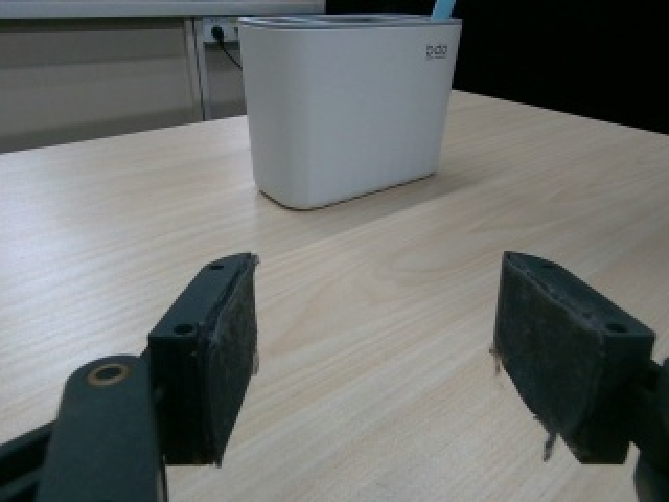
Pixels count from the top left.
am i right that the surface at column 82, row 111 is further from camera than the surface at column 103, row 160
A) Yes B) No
A

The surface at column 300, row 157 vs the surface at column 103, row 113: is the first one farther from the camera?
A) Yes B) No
B

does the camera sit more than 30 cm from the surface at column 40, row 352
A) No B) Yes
A

